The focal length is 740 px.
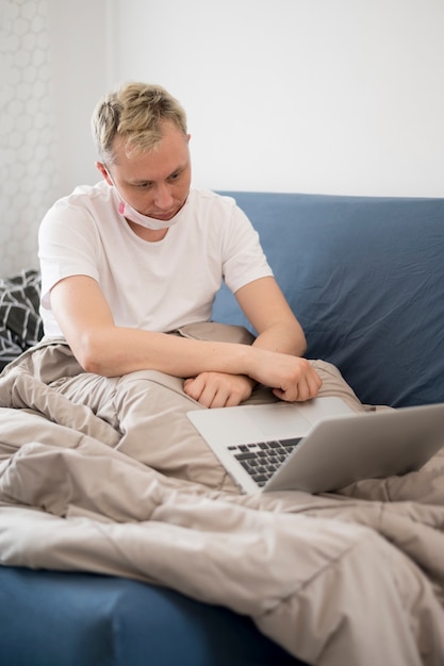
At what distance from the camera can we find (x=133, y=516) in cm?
99

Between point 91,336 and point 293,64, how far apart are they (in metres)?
1.17

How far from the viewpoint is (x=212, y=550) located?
2.76ft

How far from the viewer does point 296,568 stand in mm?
822

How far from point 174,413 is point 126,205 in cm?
50

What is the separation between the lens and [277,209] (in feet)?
6.52

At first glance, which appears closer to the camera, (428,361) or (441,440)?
(441,440)

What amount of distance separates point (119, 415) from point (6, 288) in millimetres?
1072

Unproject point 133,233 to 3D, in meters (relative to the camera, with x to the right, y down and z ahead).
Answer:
(-0.19, -0.21, 1.56)

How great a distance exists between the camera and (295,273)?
6.13ft

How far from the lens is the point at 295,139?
7.03 ft

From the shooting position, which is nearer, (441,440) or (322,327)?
(441,440)

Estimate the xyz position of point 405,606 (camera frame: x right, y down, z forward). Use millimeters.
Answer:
(204, 305, 827)

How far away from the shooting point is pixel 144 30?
266cm

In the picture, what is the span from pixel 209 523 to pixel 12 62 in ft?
6.88

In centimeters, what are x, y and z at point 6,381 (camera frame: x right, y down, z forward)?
(-40, 9, 140)

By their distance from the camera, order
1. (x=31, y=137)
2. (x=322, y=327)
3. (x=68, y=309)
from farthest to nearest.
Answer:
1. (x=31, y=137)
2. (x=322, y=327)
3. (x=68, y=309)

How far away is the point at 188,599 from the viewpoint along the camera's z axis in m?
0.88

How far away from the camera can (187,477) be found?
112 centimetres

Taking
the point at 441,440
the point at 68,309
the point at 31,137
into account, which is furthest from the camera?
the point at 31,137

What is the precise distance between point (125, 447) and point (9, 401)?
35 centimetres

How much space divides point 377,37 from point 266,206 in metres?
0.51

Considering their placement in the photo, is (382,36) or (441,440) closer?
(441,440)
